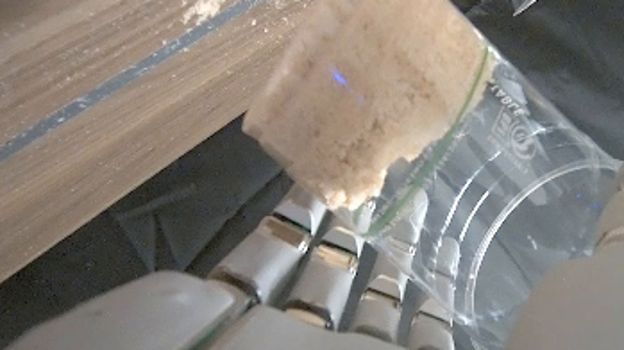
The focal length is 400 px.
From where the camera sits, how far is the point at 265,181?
1.960 feet

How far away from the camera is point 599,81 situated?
711 millimetres

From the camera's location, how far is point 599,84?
2.329ft

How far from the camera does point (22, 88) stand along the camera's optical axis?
0.259m

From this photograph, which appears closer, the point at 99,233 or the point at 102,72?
the point at 102,72

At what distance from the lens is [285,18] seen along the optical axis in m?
0.412

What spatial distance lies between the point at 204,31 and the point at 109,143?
127 mm

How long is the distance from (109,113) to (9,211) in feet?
0.365

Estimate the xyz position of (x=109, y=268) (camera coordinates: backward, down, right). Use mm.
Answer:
(-562, 112, -237)

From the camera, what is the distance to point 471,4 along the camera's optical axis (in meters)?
0.691

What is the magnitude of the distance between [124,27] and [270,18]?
146 mm

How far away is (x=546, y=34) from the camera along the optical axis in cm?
70.6

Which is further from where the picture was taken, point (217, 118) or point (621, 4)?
point (621, 4)

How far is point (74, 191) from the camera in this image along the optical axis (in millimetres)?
432

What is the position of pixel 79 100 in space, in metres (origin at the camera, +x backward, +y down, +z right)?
(-0.304, -0.038, -0.136)

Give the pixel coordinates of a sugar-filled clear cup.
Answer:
(431, 138)

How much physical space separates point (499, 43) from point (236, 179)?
1.623 ft

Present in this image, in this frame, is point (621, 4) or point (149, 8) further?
point (621, 4)
